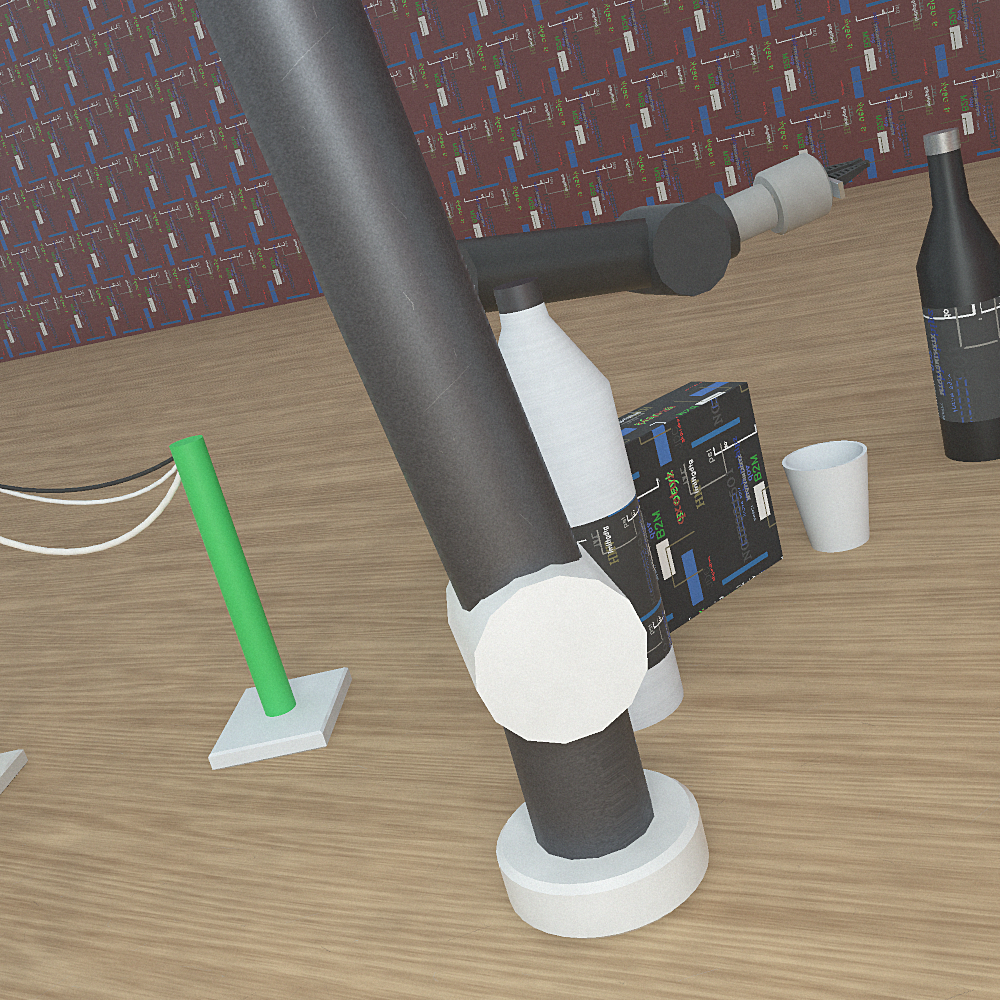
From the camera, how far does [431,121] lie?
3.735 m

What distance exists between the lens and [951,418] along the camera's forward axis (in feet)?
3.694

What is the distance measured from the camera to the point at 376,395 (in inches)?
22.52

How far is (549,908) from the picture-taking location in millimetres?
630

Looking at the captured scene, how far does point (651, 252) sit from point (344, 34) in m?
0.756

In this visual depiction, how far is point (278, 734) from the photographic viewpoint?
3.045 ft

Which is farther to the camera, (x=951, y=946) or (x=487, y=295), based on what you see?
(x=487, y=295)

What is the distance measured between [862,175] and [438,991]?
299.6 centimetres

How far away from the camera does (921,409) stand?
51.66 inches

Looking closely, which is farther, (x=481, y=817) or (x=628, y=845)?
(x=481, y=817)

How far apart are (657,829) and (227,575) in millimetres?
422

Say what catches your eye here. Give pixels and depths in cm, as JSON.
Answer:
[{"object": "bottle", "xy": [961, 307], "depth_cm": 107.7}]

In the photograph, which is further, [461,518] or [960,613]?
[960,613]

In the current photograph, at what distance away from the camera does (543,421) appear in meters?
0.755

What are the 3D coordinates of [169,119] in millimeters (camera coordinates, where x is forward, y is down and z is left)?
(4198, -1337, 1161)

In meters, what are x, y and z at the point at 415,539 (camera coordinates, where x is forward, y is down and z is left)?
(1.346, 0.044, 0.095)

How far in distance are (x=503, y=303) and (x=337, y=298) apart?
227mm

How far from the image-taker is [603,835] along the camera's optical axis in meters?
0.634
